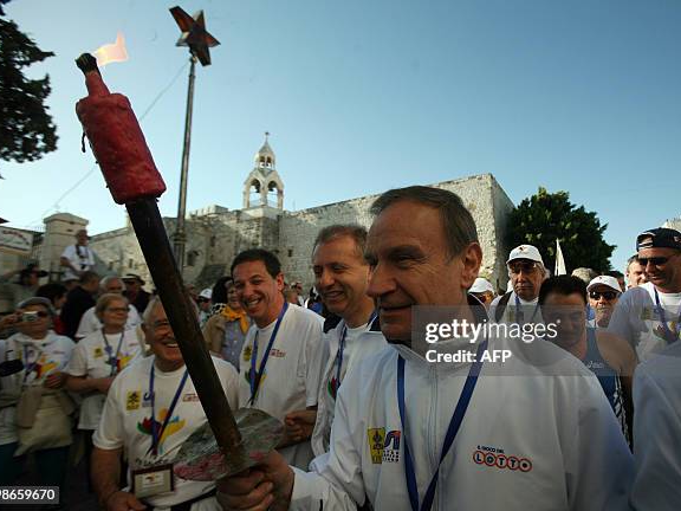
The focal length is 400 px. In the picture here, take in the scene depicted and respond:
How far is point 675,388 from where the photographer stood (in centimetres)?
107

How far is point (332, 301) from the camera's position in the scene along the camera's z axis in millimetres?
2827

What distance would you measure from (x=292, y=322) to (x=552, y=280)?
7.04 feet

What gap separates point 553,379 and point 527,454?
0.88 feet

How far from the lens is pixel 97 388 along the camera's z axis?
419 cm

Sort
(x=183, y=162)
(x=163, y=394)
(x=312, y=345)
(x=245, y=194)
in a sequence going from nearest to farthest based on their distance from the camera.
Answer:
(x=163, y=394) → (x=312, y=345) → (x=183, y=162) → (x=245, y=194)

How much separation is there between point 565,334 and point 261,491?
2501 millimetres

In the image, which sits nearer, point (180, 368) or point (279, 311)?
point (180, 368)

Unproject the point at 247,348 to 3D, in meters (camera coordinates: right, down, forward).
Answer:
(-0.81, 0.81, 3.52)

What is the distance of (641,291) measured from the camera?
379 cm

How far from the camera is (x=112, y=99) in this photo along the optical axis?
3.12 feet

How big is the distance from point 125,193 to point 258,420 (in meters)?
0.87

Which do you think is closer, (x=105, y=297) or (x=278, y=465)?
(x=278, y=465)

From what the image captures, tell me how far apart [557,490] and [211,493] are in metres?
2.05

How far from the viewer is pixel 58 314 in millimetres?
6683

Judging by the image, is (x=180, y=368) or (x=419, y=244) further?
(x=180, y=368)

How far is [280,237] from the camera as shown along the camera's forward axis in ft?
120

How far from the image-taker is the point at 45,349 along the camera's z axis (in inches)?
174

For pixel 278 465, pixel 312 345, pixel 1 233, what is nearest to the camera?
pixel 278 465

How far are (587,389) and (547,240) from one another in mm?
29195

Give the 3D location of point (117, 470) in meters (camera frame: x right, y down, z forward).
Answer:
(-1.45, 1.40, 2.64)

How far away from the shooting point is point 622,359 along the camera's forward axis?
294 cm

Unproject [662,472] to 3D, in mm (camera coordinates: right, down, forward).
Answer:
(847, 570, 1042)
